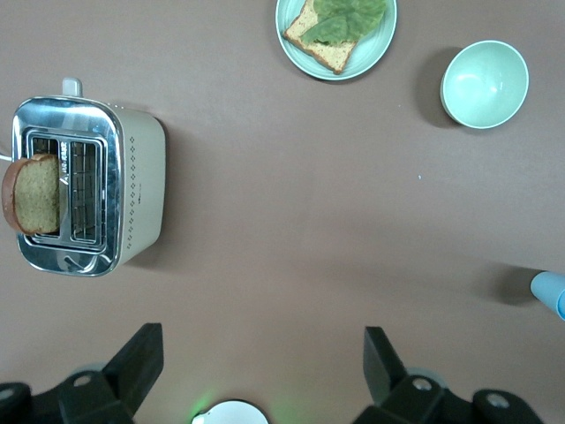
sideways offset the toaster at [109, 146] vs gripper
Roughly 22.6cm to the left.
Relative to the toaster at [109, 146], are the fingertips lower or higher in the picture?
In the picture, the fingertips appear lower than the toaster at [109, 146].
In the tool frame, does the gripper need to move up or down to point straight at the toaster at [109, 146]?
Go up.
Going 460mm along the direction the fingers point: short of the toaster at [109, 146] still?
No
